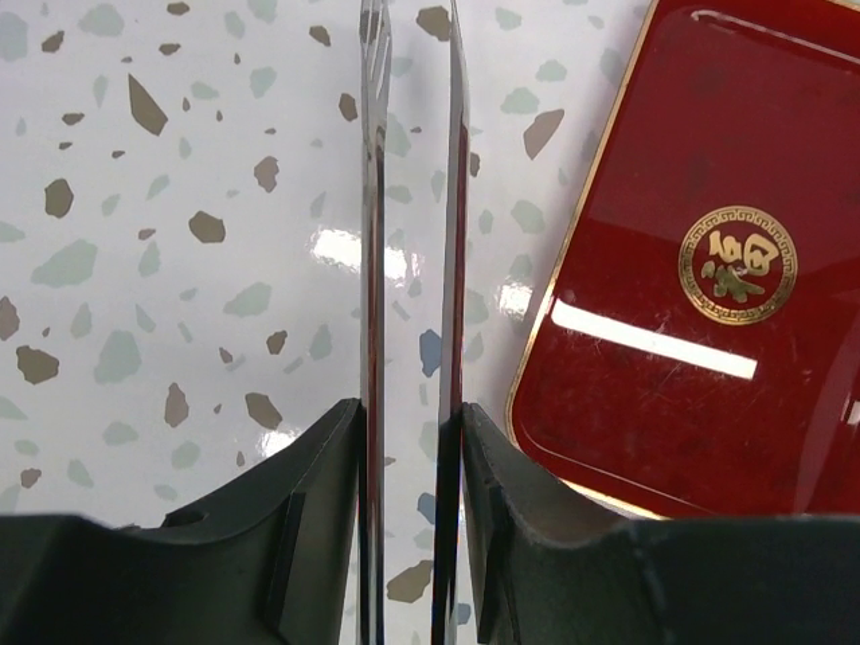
Input: Which way, right or left, would I slide the gripper in a photo edit to move it toward the round gold emblem located at (x=739, y=255)?
Output: right
Input: If someone blew on the round gold emblem located at (x=739, y=255) from the side facing the middle of the photo, which way would it drift in the image, left or right?
Output: right
